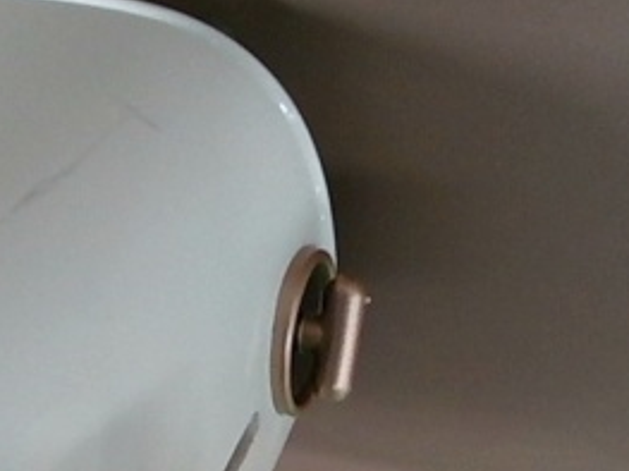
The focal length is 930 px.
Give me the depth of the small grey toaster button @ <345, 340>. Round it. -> 8 inches
